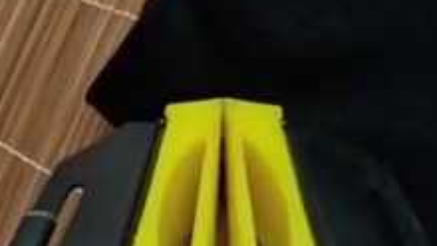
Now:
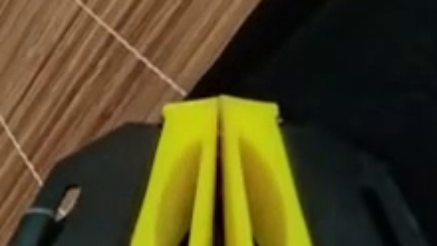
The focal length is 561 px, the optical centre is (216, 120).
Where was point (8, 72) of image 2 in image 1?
out of view
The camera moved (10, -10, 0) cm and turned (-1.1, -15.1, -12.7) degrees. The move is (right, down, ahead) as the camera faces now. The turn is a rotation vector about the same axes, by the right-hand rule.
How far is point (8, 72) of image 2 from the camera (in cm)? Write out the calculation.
Match in image 1: out of view, so can't triangulate
Depth ≈ 31.2 cm
